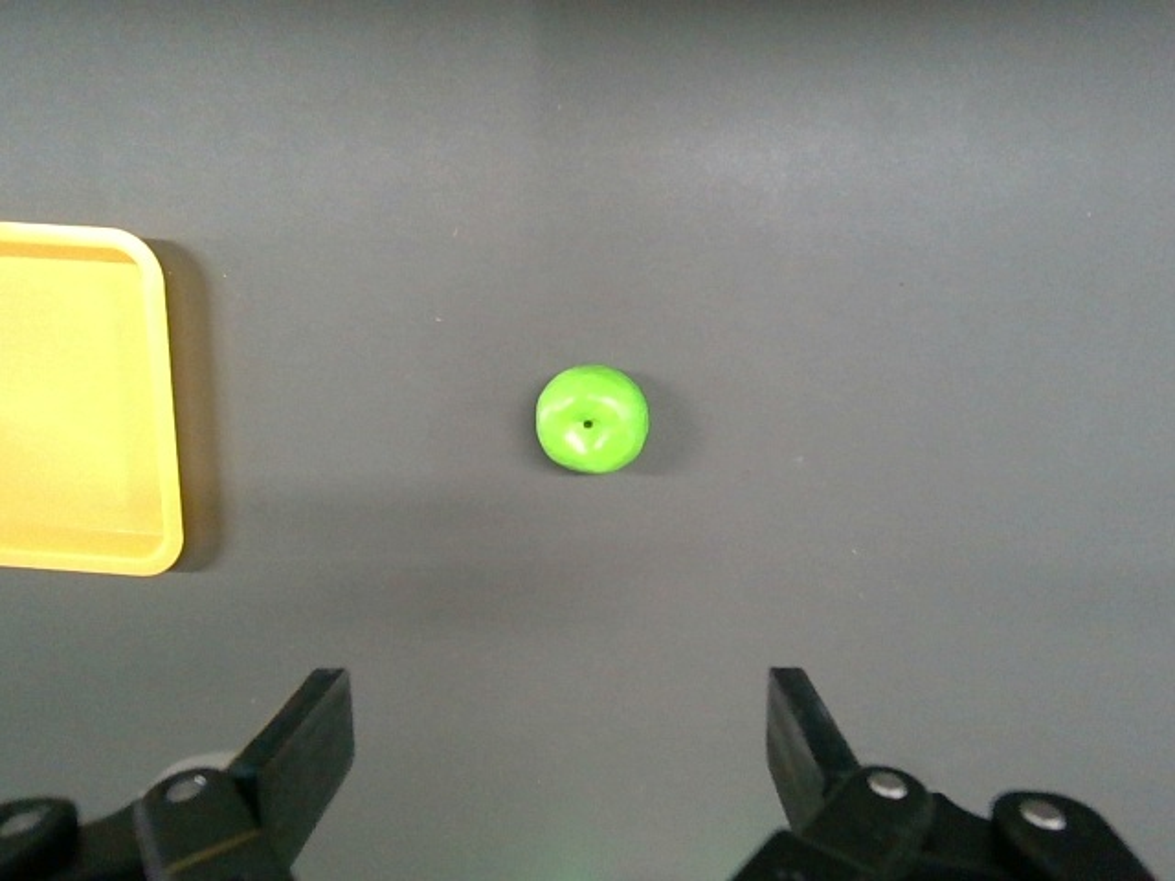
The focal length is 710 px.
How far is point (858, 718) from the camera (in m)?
0.59
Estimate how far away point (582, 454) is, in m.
0.48
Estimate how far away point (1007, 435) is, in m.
0.53
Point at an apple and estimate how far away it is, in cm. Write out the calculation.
Position in the image: (593, 412)
Edge pixels: (537, 419), (647, 419)
Apparent span = 647 - 537 = 110 px
Real span ≈ 7.5 cm
Depth = focal length * real span / apparent span = 710 * 7.5 / 110 = 48.4 cm
